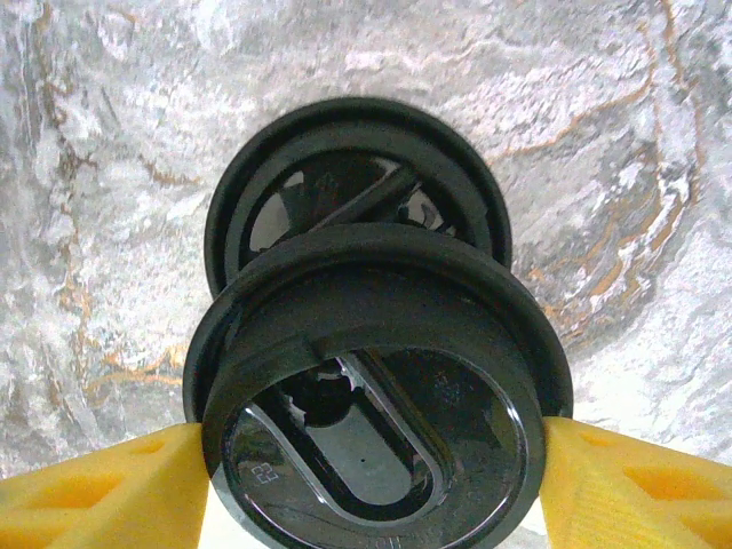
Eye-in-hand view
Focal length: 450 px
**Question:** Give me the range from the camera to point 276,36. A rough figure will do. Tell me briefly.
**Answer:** 13 cm.

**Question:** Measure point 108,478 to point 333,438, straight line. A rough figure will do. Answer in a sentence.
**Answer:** My estimate is 4 cm.

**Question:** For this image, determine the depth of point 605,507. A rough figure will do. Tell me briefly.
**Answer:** Estimated at 7 cm.

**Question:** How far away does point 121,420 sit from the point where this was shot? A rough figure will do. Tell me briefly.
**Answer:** Roughly 17 cm.

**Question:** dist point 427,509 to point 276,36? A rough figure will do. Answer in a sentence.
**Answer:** I'd say 13 cm.

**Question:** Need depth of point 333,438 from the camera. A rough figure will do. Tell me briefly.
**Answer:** About 9 cm from the camera.

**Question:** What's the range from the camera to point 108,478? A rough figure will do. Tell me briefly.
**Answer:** Maybe 7 cm.

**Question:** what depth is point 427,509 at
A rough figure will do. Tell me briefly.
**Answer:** 10 cm or so.

